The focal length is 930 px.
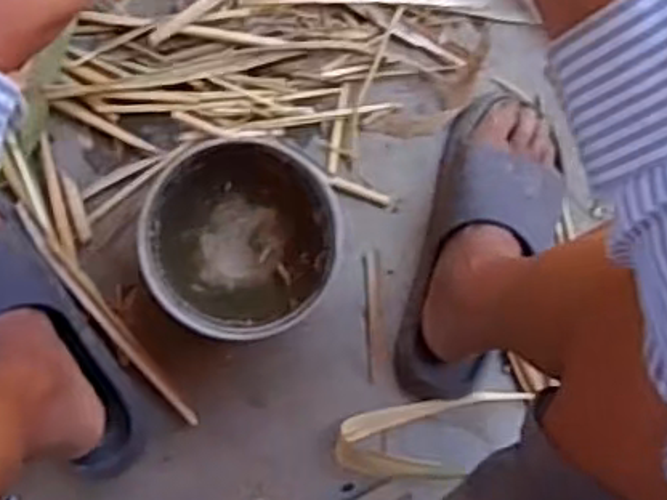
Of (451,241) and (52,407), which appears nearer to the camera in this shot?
(52,407)

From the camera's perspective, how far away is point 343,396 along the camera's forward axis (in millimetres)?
835

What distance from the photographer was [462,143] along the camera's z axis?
0.827 metres

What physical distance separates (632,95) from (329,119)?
1.713 feet

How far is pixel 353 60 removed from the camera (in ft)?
2.682

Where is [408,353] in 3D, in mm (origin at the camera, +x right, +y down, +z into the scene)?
(66, 92, 825)

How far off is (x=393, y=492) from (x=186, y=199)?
312mm

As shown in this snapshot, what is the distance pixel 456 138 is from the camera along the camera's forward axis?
0.833 metres

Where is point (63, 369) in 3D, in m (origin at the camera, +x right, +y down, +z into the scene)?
(-0.209, 0.092, 0.715)

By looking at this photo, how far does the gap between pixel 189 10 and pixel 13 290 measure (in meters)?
0.281

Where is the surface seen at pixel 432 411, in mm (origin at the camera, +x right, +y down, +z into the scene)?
(89, 145, 837)

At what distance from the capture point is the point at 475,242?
76.8 centimetres

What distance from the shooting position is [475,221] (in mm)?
786

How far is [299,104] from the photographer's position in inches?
32.07

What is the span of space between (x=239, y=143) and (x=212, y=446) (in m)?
0.269

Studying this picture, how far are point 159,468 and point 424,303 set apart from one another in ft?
0.900

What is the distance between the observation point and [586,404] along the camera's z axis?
17.73 inches

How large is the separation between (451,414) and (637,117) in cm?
57.0

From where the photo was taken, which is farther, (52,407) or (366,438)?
(366,438)

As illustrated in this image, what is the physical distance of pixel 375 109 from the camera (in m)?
0.828

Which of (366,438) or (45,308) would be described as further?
(366,438)
